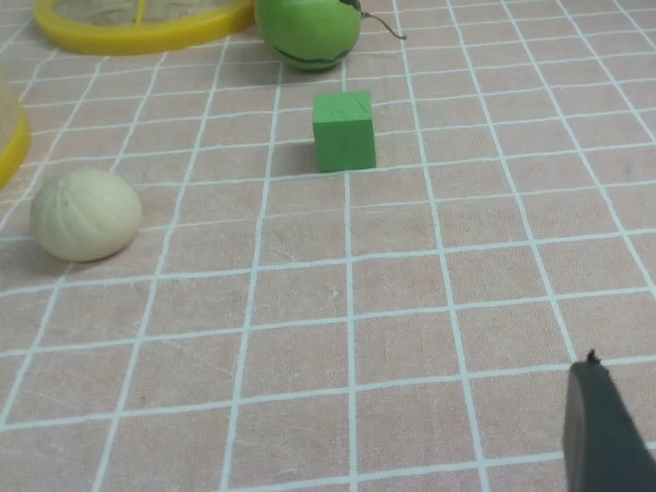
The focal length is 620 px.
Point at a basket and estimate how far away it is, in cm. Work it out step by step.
Pixel: (105, 28)
Edges: (40, 28), (246, 28)
Span in pixels = 246 - 40 = 206 px
Real span: about 17.2 cm
Distance = focal length * real span / span in pixels = 620 * 17.2 / 206 = 51.8 cm
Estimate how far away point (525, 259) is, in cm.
31.9
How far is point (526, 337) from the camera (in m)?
0.282
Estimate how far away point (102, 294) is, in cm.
31.1
